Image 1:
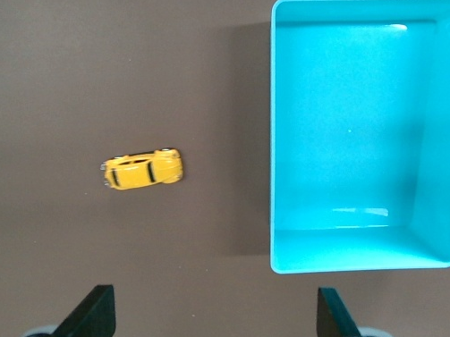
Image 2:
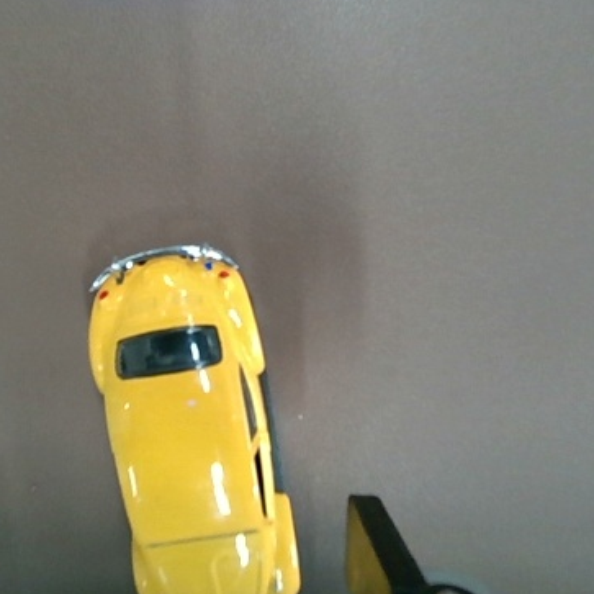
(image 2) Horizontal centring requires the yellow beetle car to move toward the right.
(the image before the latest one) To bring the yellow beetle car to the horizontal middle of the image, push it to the right.
